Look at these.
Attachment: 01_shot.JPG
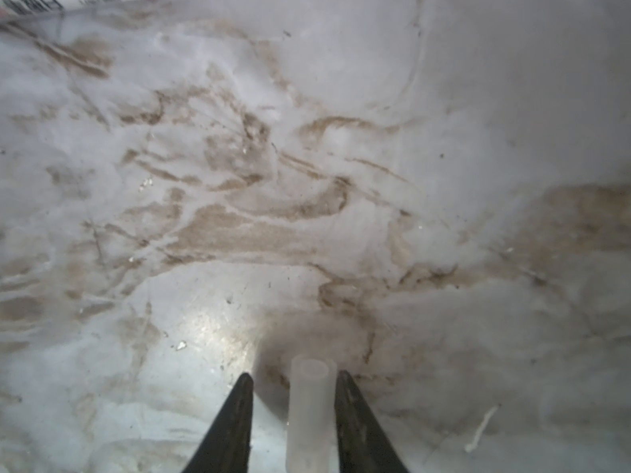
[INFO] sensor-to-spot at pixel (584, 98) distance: 8.9 cm.
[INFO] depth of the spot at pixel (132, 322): 10.0 cm.
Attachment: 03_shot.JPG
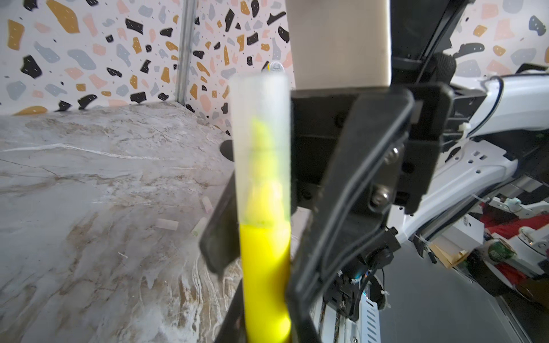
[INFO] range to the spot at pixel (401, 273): 51.2 cm.
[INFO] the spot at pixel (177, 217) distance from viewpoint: 37.8 cm.
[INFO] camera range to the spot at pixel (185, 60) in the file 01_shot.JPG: 9.2 cm.
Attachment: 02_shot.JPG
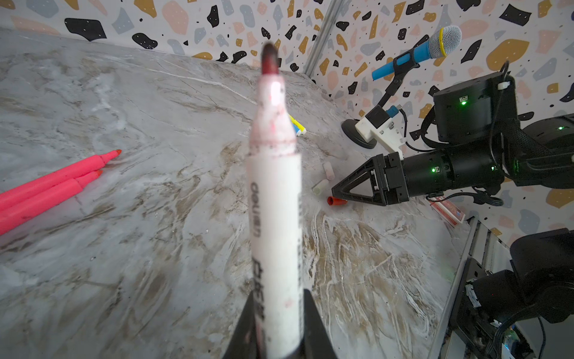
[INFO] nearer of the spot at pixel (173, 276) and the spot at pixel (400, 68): The spot at pixel (173, 276).
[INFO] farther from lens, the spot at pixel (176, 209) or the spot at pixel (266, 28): The spot at pixel (266, 28).
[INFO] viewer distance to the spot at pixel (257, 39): 62.1 cm.
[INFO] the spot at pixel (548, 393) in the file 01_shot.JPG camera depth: 9.6 cm.
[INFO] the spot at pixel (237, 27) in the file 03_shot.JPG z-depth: 62.2 cm.
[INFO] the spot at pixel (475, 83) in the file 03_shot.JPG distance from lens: 21.9 cm.
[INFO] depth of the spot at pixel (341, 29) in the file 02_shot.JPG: 70.0 cm.
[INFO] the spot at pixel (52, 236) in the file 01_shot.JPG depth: 9.9 cm.
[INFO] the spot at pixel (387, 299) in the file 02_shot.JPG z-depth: 28.6 cm.
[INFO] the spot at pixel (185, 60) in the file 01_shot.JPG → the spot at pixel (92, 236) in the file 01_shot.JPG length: 7.1 cm.
